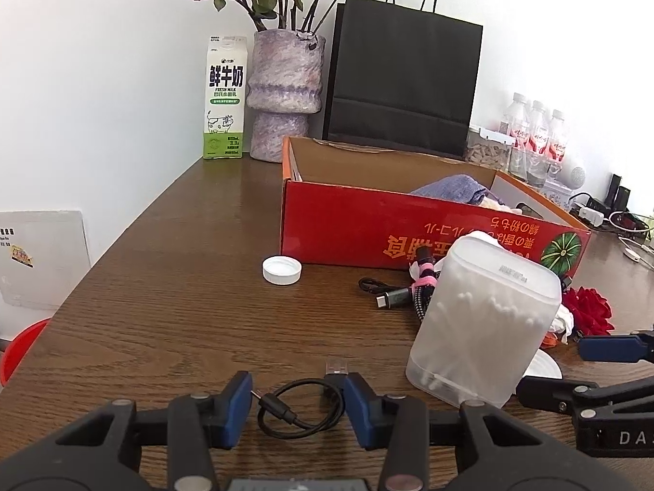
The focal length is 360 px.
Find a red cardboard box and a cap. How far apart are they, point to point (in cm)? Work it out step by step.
Red cardboard box: pixel (351, 209), depth ≈ 27.4 cm
Cap: pixel (279, 270), depth ≈ 27.3 cm
Gap in the image plane ≈ 7.4 cm
Depth gap = 27.4 - 27.3 = 0.1 cm
Total distance = sqrt(gap in the image plane^2 + depth gap^2) = sqrt(7.4^2 + 0.1^2) = 7.4 cm
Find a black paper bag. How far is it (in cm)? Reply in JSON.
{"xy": [402, 70], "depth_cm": 51.6}
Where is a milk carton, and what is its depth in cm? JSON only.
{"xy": [226, 59], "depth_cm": 51.8}
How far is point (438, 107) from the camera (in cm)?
54.2
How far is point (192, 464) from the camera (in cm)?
6.6
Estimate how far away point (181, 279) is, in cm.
27.1
